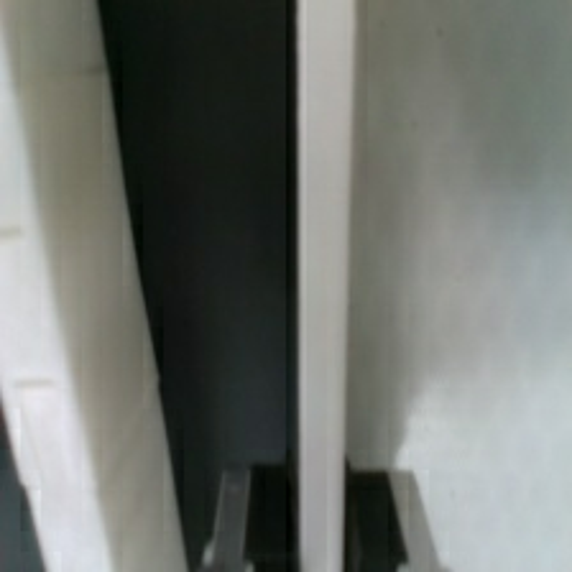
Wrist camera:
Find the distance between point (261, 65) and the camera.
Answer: about 3.9 inches
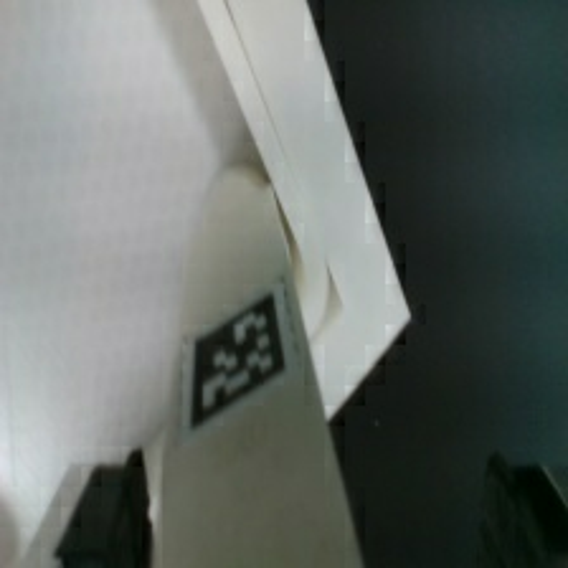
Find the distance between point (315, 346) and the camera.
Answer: about 6.1 inches
